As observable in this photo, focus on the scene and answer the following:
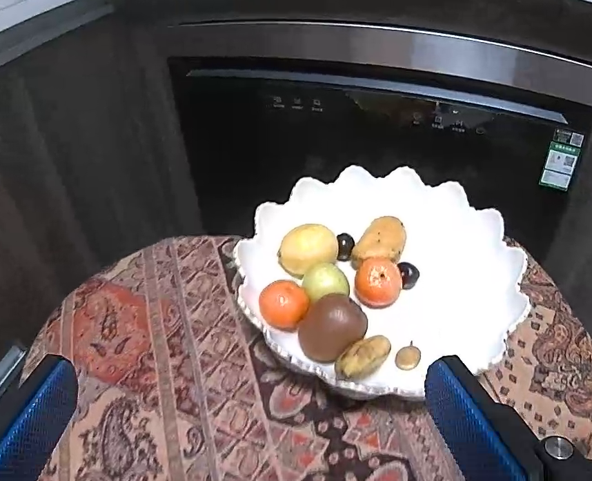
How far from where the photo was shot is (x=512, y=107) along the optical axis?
0.455m

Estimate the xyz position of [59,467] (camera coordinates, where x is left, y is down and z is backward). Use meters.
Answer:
(0.204, 0.204, -0.296)

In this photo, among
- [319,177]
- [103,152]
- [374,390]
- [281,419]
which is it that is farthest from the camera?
[319,177]

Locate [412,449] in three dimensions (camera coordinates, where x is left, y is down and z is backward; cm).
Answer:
(-10.2, 17.4, -31.7)

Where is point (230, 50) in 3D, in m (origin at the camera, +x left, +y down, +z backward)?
(0.084, -0.258, -0.532)

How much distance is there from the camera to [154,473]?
0.302m

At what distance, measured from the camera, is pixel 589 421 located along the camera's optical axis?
0.305m

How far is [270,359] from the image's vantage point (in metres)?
0.391

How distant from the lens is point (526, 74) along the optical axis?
1.376ft

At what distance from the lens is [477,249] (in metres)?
0.432

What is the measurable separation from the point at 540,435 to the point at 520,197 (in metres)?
0.331

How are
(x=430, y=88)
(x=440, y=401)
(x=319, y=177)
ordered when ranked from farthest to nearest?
1. (x=319, y=177)
2. (x=430, y=88)
3. (x=440, y=401)

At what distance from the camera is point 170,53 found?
0.562 meters

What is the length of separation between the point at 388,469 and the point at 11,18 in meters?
0.564

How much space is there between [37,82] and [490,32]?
53.0 cm

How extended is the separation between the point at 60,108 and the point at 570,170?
0.662 metres

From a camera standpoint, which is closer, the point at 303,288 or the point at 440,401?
the point at 440,401

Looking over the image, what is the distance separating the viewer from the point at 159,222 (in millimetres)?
729

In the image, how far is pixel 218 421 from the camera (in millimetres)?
344

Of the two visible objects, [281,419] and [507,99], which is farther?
[507,99]

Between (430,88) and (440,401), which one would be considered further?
(430,88)

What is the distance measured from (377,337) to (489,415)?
281 mm

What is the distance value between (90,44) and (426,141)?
0.463 metres
